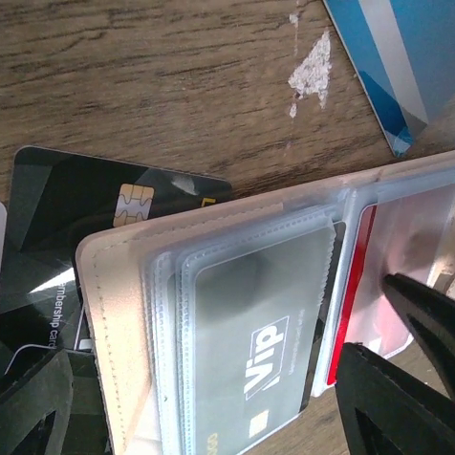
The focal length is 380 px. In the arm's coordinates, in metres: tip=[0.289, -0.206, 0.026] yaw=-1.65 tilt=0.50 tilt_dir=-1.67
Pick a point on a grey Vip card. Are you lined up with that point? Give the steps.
Grey Vip card: pixel (258, 298)
Going straight down, the gripper lands at: (193, 354)
Gap right in the picture: about 0.021 m
Gap up in the picture: about 0.010 m
Picture right, in the arm's axes = (cos(yaw), sin(yaw)) = (cos(-1.65), sin(-1.65)) = (-0.079, -0.997)
Picture up, in the arm's axes = (-sin(yaw), cos(yaw)) = (0.997, -0.079)
Move = gap right * picture right + gap up * picture up = 0.021 * (-0.079, -0.997) + 0.010 * (0.997, -0.079) = (0.008, -0.022) m
Goal = tip + move = (0.289, -0.206) + (0.008, -0.022) = (0.297, -0.228) m
Distance to move = sqrt(0.008^2 + (-0.022)^2) = 0.023 m
Lined up (within 0.02 m)? 0.023 >= 0.02, so no
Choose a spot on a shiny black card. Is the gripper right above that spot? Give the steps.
Shiny black card: pixel (69, 196)
Going straight down, the gripper lands at: (193, 354)
Gap right in the picture: about -0.023 m
Gap up in the picture: about 0.044 m
Picture right, in the arm's axes = (cos(yaw), sin(yaw)) = (cos(-1.65), sin(-1.65)) = (-0.079, -0.997)
Picture up, in the arm's axes = (-sin(yaw), cos(yaw)) = (0.997, -0.079)
Move = gap right * picture right + gap up * picture up = -0.023 * (-0.079, -0.997) + 0.044 * (0.997, -0.079) = (0.046, 0.019) m
Goal = tip + move = (0.289, -0.206) + (0.046, 0.019) = (0.335, -0.187) m
Distance to move = sqrt(0.046^2 + 0.019^2) = 0.050 m
Lined up (within 0.02 m)? 0.050 >= 0.02, so no
